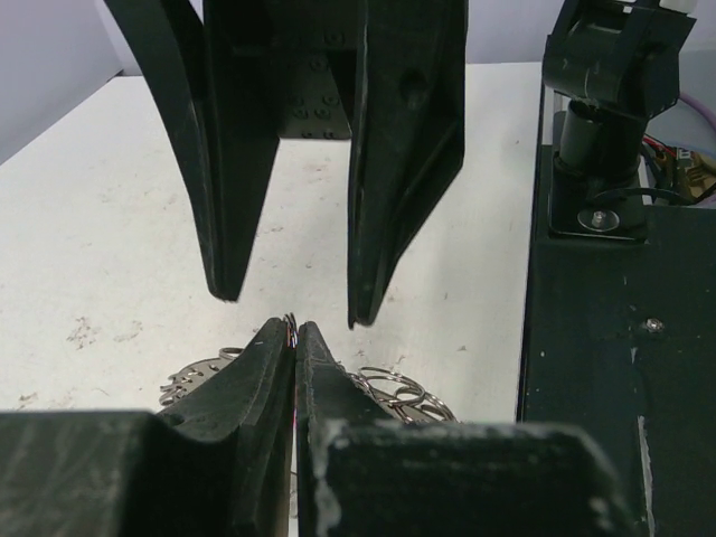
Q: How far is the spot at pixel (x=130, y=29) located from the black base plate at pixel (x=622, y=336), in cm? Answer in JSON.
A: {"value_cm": 33.5}
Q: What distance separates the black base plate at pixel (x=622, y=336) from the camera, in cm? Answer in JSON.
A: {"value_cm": 33.8}
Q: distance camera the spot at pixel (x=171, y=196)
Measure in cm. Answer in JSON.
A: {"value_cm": 52.9}
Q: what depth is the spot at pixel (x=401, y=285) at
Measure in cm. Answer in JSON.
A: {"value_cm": 39.5}
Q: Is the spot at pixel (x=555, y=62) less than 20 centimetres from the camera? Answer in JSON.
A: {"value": false}
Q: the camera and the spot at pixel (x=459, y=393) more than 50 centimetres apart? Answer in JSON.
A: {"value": false}
